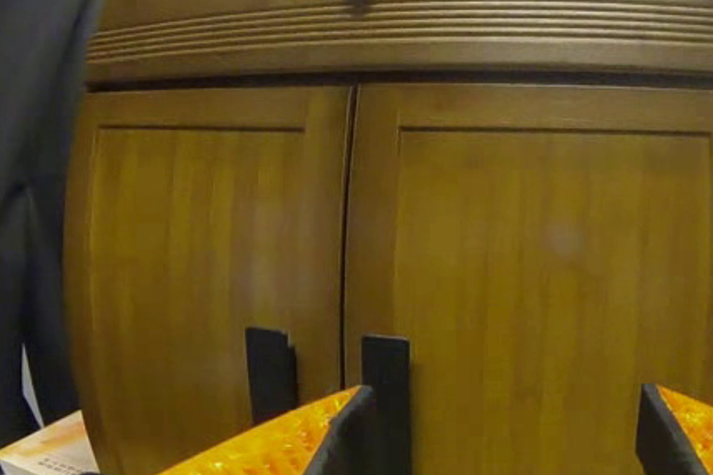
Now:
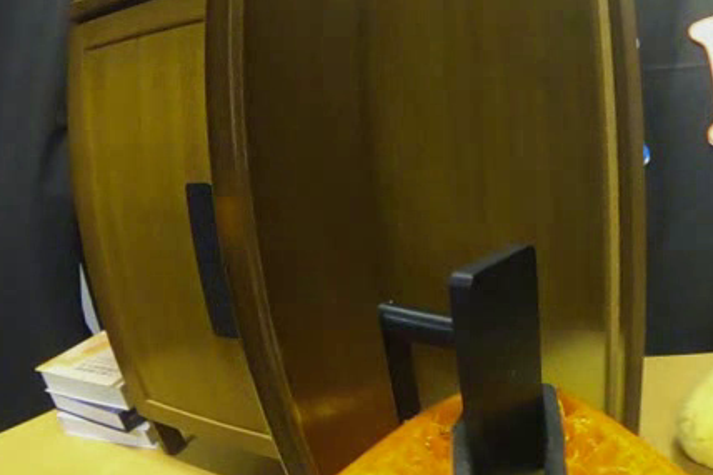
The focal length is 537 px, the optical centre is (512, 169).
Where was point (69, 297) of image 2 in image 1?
[8, 379]
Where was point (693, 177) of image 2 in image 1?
hidden
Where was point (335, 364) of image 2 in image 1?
moved
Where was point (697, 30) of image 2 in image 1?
hidden
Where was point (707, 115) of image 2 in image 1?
hidden
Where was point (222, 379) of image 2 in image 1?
out of view
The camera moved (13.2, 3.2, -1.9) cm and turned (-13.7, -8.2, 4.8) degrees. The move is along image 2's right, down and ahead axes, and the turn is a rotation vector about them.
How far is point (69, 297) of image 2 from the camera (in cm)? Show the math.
Match in image 1: (8, 379)
Lens distortion: too large to triangulate
Depth by eye ~ 82.5 cm
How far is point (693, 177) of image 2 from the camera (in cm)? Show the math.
Match in image 1: hidden, so can't triangulate
Depth by eye ~ 96.3 cm
